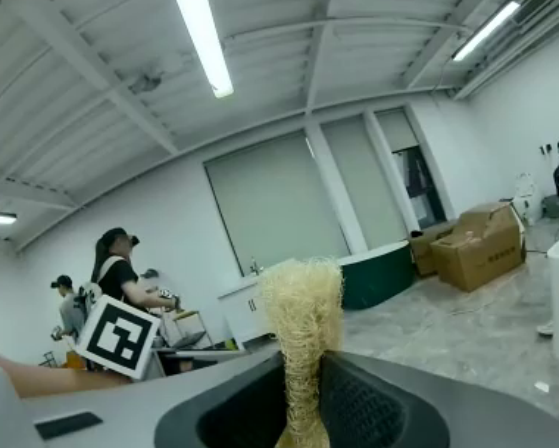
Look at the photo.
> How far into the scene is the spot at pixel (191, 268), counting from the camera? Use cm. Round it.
Its depth is about 299 cm.
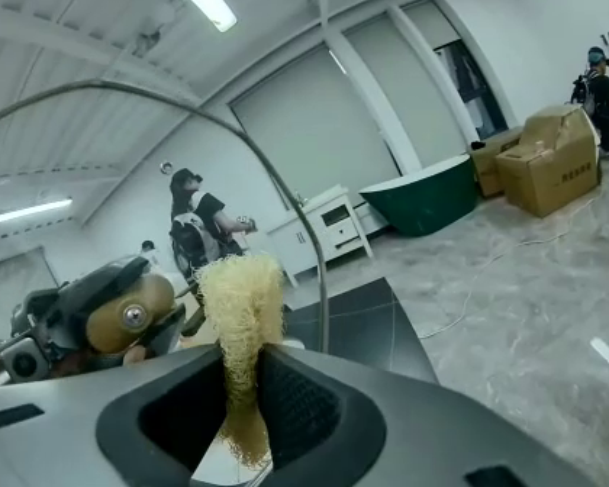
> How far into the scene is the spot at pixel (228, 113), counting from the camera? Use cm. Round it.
Its depth is about 266 cm.
